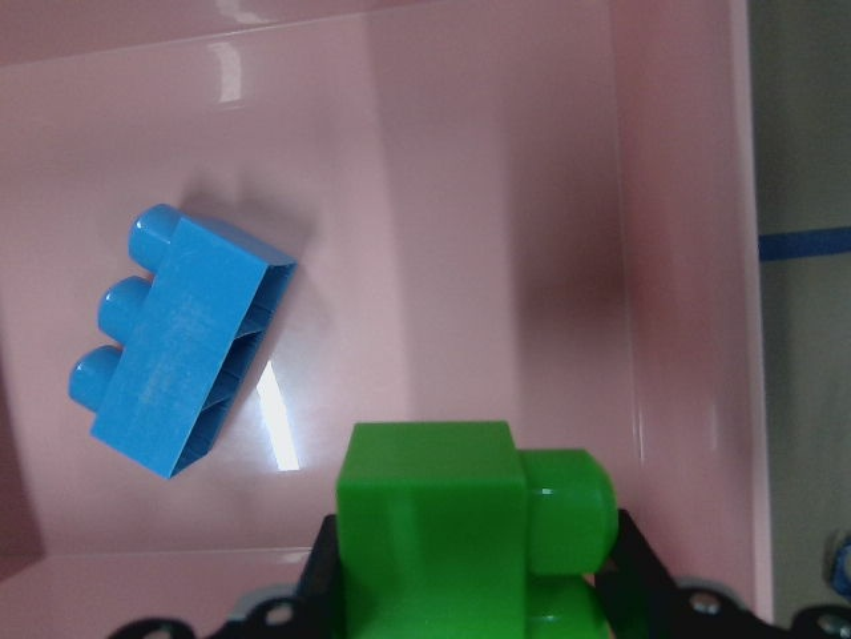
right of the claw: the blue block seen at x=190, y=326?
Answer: nope
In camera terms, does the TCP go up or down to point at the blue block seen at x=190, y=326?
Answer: up
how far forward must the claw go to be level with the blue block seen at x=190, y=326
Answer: 7.8 centimetres
